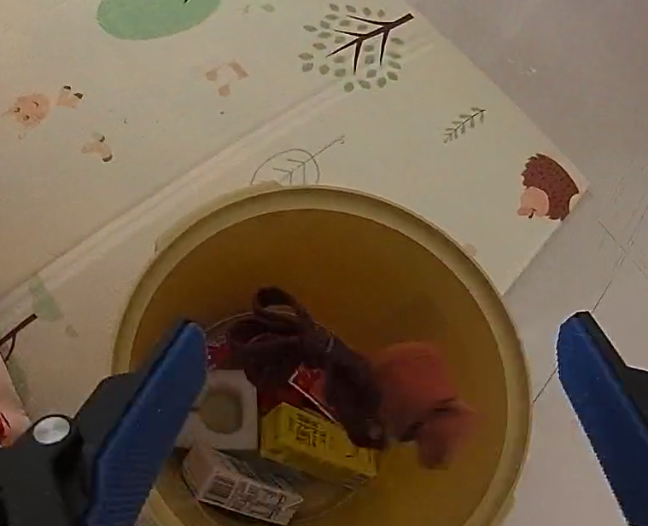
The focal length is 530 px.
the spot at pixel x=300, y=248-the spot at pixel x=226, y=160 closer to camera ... The spot at pixel x=300, y=248.
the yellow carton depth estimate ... 501 mm.
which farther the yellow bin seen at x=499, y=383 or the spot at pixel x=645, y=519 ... The yellow bin seen at x=499, y=383.
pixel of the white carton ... x=243, y=485
